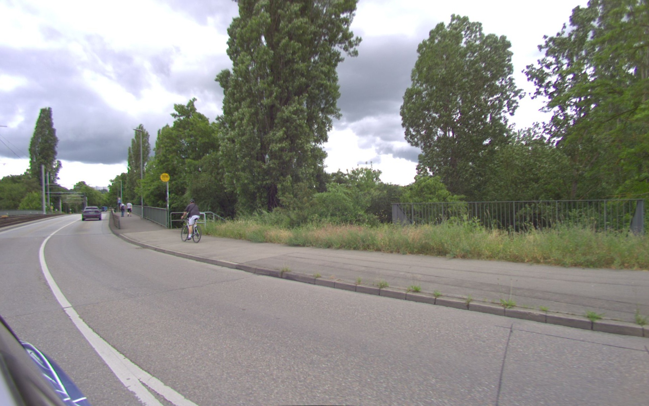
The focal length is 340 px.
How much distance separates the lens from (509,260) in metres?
8.15

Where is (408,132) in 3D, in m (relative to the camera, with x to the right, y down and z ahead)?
(9.15, -6.87, 34.50)

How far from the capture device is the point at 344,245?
10.9 metres

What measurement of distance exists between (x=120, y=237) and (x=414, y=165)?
98.1ft

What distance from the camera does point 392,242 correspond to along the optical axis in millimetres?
10062

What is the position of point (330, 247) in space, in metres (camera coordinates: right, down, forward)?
(0.35, 1.43, 10.76)

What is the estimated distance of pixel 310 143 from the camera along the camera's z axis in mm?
17850

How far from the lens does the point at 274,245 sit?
12040 mm

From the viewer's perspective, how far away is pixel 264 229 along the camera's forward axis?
14054 millimetres

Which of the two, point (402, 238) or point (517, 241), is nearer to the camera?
point (517, 241)

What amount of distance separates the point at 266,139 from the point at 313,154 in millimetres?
2881

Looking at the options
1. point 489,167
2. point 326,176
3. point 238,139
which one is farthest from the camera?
point 489,167

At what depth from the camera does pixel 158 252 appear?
1214cm

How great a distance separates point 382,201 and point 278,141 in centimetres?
693

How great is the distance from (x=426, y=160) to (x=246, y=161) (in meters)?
20.6

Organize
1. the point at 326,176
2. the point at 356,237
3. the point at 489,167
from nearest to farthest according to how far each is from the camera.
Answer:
the point at 356,237 → the point at 326,176 → the point at 489,167

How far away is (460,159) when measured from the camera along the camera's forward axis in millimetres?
30084

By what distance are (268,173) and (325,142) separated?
8284mm

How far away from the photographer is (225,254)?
10.6 meters

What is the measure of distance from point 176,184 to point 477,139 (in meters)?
26.5

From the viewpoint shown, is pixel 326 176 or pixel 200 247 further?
pixel 326 176

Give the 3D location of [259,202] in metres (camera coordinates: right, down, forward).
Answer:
(-3.25, 0.02, 18.27)

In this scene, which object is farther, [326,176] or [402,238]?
[326,176]
